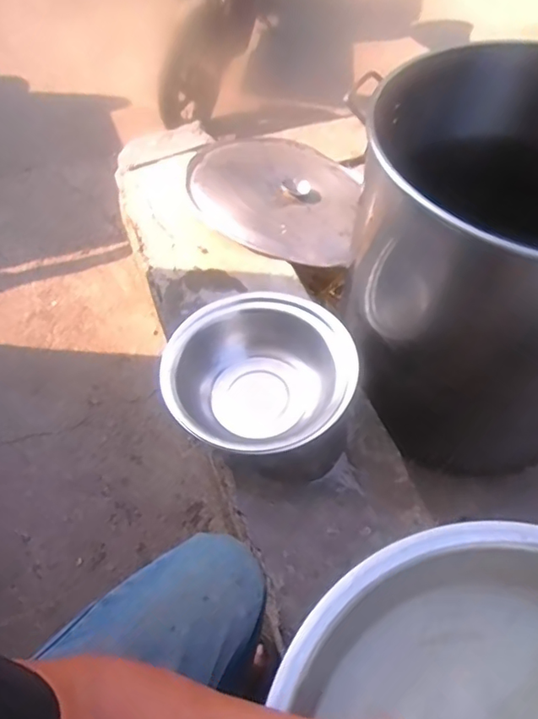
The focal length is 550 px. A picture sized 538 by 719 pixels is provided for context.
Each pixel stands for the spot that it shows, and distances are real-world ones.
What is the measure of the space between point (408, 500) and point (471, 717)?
10.25 inches

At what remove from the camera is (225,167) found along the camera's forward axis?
122.3 cm

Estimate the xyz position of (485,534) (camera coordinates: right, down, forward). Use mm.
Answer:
(230, 186, 584)

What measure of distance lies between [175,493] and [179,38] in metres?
1.232

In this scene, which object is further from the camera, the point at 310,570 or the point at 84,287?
the point at 84,287

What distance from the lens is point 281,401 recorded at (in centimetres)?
85.3

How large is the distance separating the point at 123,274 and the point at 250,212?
0.451 metres

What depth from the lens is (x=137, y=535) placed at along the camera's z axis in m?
1.026

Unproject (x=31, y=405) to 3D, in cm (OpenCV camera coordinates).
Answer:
(-52.1, 10.2, 120.5)

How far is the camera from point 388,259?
2.563 ft

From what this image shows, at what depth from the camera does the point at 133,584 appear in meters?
0.529

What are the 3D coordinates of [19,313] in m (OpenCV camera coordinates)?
(-0.627, -0.115, 1.391)

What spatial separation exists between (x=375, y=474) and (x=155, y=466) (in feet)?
1.638

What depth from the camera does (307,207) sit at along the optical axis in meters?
1.170

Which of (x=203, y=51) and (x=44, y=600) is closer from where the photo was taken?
(x=44, y=600)

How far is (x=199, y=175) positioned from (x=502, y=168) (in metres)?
0.623

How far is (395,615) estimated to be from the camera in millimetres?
626

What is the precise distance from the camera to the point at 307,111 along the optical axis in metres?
2.052

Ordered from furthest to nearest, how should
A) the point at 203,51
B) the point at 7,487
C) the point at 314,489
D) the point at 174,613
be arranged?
the point at 203,51
the point at 7,487
the point at 314,489
the point at 174,613

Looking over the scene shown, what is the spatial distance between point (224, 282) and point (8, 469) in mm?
584

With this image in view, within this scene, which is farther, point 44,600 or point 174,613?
point 44,600

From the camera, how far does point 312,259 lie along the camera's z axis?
3.532 ft

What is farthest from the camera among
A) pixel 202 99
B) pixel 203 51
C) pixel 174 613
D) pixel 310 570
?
pixel 202 99
